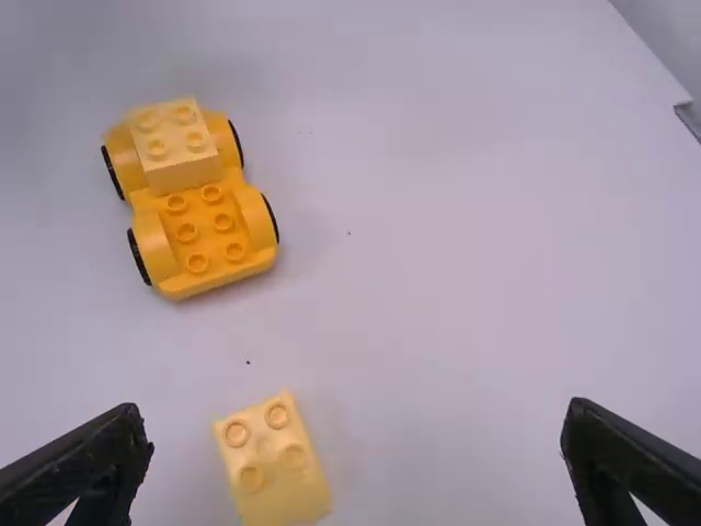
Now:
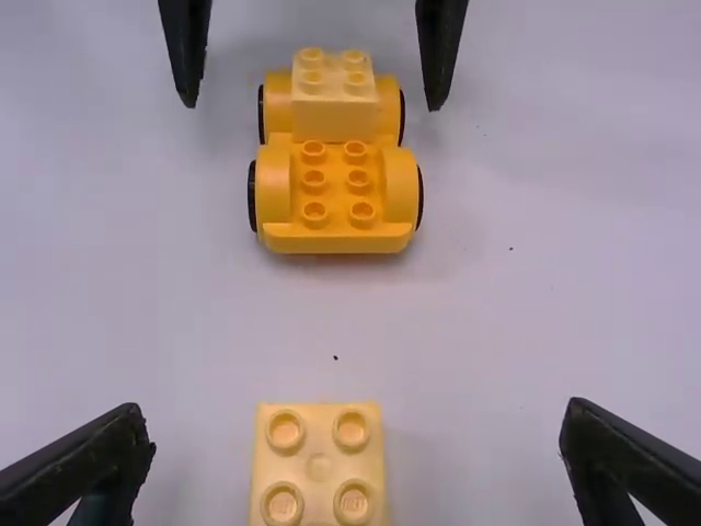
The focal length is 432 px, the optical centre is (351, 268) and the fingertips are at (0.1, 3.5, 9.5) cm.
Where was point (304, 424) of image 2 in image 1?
[246, 423]
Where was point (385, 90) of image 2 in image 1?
[217, 128]
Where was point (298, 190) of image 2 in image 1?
[177, 246]
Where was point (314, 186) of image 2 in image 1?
[189, 240]
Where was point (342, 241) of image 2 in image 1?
[225, 277]
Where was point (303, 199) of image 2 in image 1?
[184, 254]
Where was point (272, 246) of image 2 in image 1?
[169, 296]
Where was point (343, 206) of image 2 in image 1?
[218, 250]
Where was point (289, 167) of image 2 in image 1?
[163, 228]
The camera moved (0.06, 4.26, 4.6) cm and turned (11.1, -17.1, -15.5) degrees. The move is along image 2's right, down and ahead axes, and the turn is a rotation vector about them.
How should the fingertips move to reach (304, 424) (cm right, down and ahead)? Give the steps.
In image 1: (246, 423)
Lens distortion: small
Without the rotation = (246, 423) rotated by (-11.1, 17.1, 15.5) degrees = (322, 497)
Shift in y = 497 − 424 = 73 px
Pixels from centre = 497 − 268 = 229 px
Depth = (focal length × move down − pixels from centre × move ahead) ÷ shift = (432 × 4.26 − 229 × 4.6) ÷ 73 = (1840.32 − 1053.4) ÷ 73 = 786.92 ÷ 73 = 10.8 cm
Right of the camera = (x − centre x) × depth ÷ focal length = (304 − 351) × 10.8 ÷ 432 = -1.2 cm
Down from the camera = (y − centre y) × depth ÷ focal length = (424 − 268) × 10.8 ÷ 432 = 3.9 cm
Offset = (right, down, depth) − fingertips = (-1.2, 3.9, 10.8) − (0.1, 3.5, 9.5) = (-1.3, 0.4, 1.3) cm
Between the fingers? maybe
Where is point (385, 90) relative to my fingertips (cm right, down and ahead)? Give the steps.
In image 1: (217, 128)
Lens distortion: small
Without the rotation = (217, 128) rotated by (-11.1, 17.1, 15.5) degrees = (379, 207)
Shift in y = 207 − 90 = 117 px
Pixels from centre = 207 − 268 = -61 px
Depth = (focal length × move down − pixels from centre × move ahead) ÷ shift = (432 × 4.26 − (-61) × 4.6) ÷ 117 = (1840.32 − (-280.6)) ÷ 117 = 2120.92 ÷ 117 = 18.1 cm
Right of the camera = (x − centre x) × depth ÷ focal length = (385 − 351) × 18.1 ÷ 432 = 1.4 cm
Down from the camera = (y − centre y) × depth ÷ focal length = (90 − 268) × 18.1 ÷ 432 = -7.5 cm
Offset = (right, down, depth) − fingertips = (1.4, -7.5, 18.1) − (0.1, 3.5, 9.5) = (1.3, -11.0, 8.6) cm
Between the fingers? no
